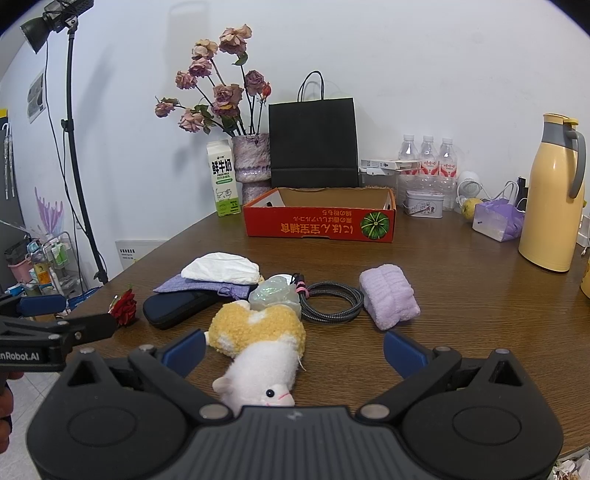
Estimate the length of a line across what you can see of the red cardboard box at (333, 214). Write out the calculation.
Actual size ≈ 32.3 cm
Opposite edges: (243, 214), (395, 215)
Size in the image = √((395 - 243)² + (215 - 214)²) = 152 px
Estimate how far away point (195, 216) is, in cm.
105.3
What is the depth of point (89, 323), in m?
0.145
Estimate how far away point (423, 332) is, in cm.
29.6
